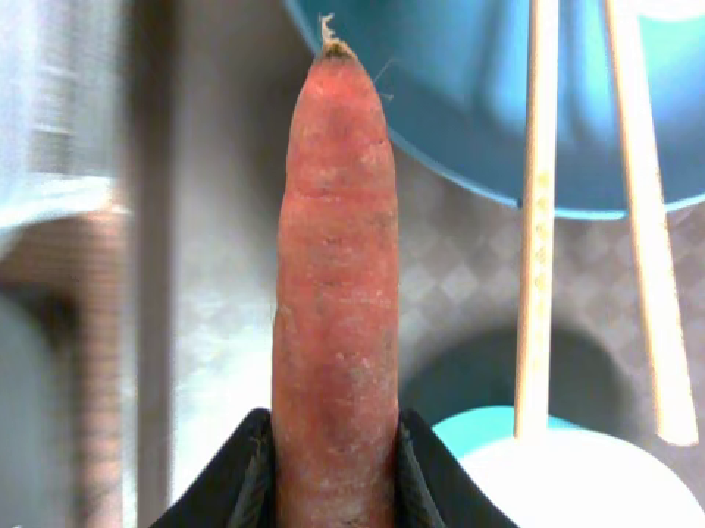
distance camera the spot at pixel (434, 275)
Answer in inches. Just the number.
7.4

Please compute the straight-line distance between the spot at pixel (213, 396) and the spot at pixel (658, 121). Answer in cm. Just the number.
19.0

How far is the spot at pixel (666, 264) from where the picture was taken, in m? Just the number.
0.135

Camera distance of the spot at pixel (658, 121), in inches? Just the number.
6.7

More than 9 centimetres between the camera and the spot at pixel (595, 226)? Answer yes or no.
yes

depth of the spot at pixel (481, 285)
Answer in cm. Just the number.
19.2

